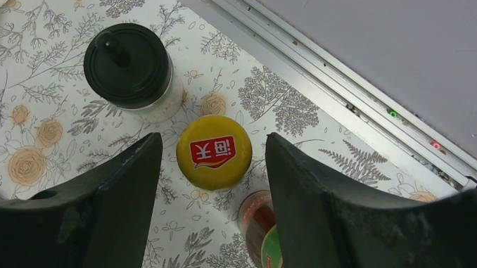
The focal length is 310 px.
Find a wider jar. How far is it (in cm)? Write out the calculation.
Pixel: (131, 76)
Edge pixels: (116, 105), (158, 37)
Size in pixels = √((158 − 116)² + (105 − 37)²) = 80 px
Actual size ≈ 6.0 cm
Distance from the camera = focal length × actual size ÷ size in pixels = 310 × 6.0 ÷ 80 = 23.2 cm
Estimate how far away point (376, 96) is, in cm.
37.3
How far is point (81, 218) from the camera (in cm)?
6.2
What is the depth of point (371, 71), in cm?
36.2
